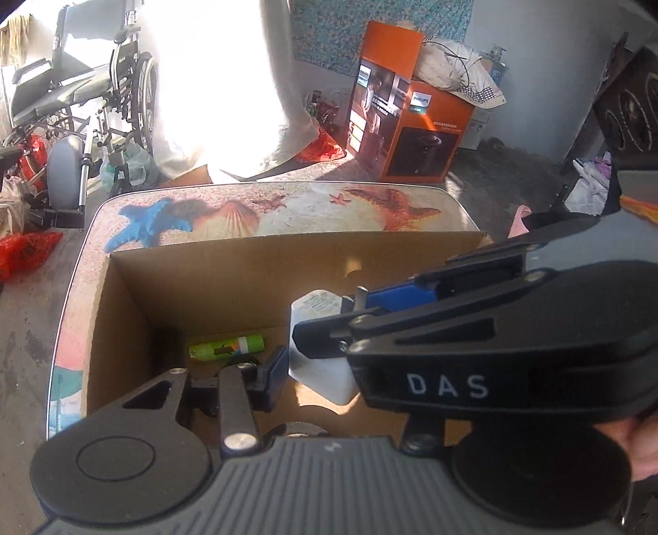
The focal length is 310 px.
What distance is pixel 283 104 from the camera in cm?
93.3

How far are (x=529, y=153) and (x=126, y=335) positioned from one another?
345.7 centimetres

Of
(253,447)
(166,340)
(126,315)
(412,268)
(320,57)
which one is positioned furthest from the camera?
(320,57)

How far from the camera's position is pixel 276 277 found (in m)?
0.237

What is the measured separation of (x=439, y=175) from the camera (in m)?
1.478

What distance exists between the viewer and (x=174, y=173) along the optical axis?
1.014 m

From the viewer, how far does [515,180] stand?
1.886 metres

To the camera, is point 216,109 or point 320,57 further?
point 320,57

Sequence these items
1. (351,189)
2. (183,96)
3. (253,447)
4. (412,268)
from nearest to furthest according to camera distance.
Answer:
(253,447) → (412,268) → (351,189) → (183,96)

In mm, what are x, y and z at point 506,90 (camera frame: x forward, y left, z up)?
(1839, -1424, 1548)

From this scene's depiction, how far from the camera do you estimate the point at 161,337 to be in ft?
0.765

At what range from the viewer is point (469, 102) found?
1.098m

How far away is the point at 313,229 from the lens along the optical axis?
0.382 meters

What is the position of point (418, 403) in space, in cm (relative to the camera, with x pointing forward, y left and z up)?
(7.0, -2.1, -3.0)

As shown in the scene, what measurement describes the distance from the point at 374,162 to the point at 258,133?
1.970 feet

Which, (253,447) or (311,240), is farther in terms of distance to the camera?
(311,240)

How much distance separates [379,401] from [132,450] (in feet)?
0.209

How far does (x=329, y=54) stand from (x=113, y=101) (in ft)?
4.068

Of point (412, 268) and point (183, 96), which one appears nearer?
point (412, 268)

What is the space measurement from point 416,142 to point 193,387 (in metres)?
1.408

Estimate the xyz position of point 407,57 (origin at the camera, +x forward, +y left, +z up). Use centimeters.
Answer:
(96.7, -30.3, 89.6)

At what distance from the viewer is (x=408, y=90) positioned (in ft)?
3.388

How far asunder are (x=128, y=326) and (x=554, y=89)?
333.8 centimetres
